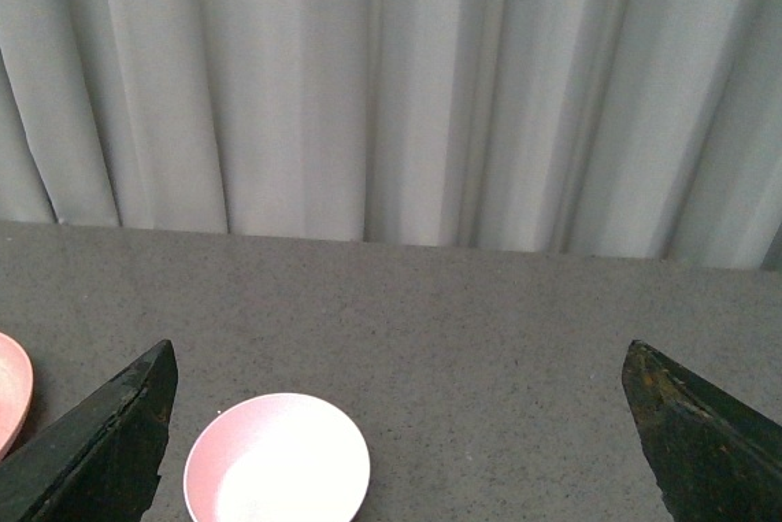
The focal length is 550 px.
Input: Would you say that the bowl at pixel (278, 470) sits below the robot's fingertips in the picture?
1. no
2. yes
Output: 2.
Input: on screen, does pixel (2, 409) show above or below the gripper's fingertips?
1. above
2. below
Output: 2.
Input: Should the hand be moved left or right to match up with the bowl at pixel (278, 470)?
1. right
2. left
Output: 2.
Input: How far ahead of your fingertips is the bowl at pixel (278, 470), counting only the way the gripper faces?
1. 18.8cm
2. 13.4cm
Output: 1.
